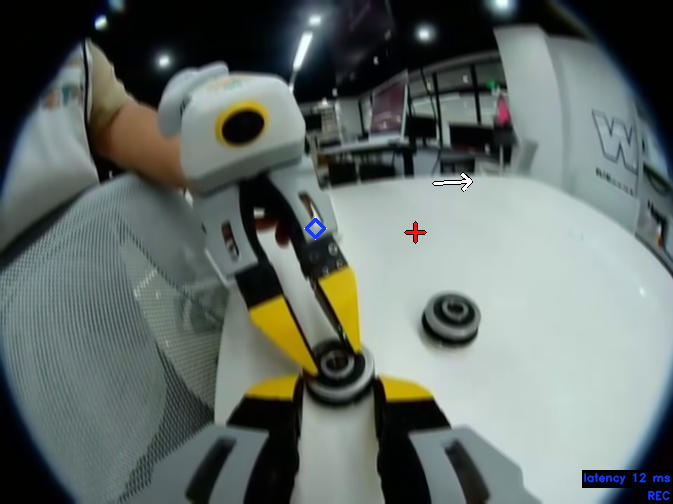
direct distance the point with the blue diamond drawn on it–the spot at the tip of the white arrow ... 643 mm
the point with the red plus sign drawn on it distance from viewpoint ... 287 mm
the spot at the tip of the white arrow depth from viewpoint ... 556 mm
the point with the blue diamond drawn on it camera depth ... 125 mm
